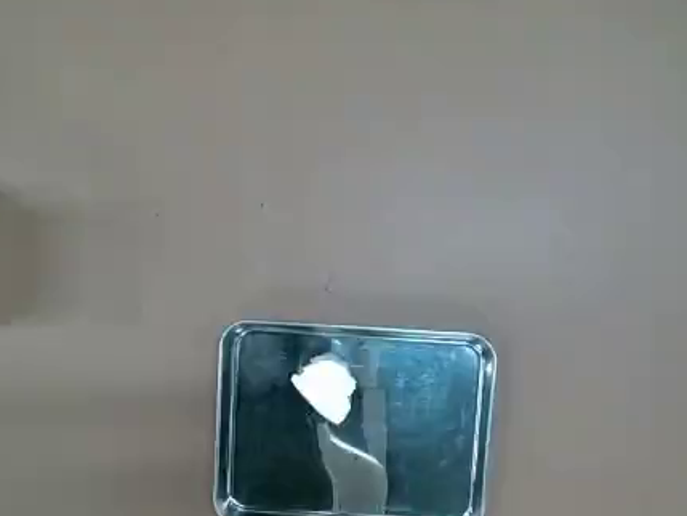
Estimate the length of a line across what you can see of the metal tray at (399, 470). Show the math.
Real size ≈ 26.7 cm
Edges: (217, 421), (489, 437)
Size in the image = √((489 − 217)² + (437 − 421)²) = 272 px
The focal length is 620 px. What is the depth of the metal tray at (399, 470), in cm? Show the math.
Depth = focal length × real size ÷ size in the image = 620 × 26.7 ÷ 272 = 60.9 cm
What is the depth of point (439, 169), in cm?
59.1
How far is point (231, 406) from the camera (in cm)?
60.8
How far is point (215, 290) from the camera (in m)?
0.609
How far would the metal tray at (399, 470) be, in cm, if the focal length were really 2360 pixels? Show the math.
Depth = focal length × real size ÷ size in the image = 2360 × 26.7 ÷ 272 = 231.7 cm
